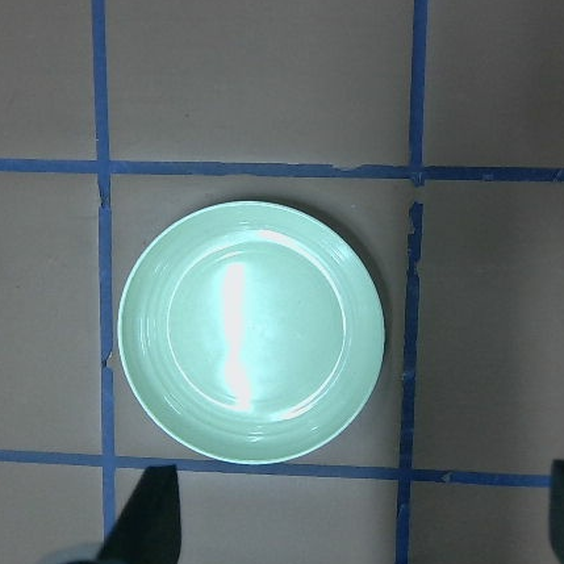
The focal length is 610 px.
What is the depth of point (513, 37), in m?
0.45
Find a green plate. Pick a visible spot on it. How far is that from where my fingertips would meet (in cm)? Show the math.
Where the fingertips would meet: at (359, 477), depth: about 16.0 cm
Green plate: at (253, 328), depth: about 48.1 cm
Ahead = object depth - fingertip depth = 48.1 - 16.0 = 32.1 cm
Right of the fingertips: about -5.9 cm
Down from the fingertips: about -0.3 cm
Distance = sqrt(ahead^2 + right^2 + down^2) = sqrt(32.1^2 + (-5.9)^2 + (-0.3)^2) = 32.6 cm
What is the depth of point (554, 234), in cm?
46.3
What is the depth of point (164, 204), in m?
0.48
